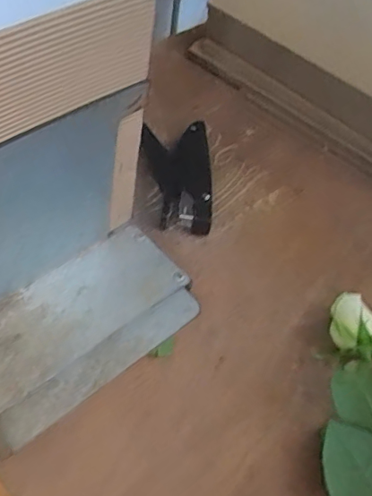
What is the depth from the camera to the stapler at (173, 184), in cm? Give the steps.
Edge pixels: (193, 122), (203, 236)
Physical size across the view ≈ 12.1 cm
Apparent size = sqrt((203 - 193)^2 + (236 - 122)^2) = 114 px
Focal length ≈ 510 px
Distance = focal length * physical size / apparent size = 510 * 12.1 / 114 = 54.1 cm
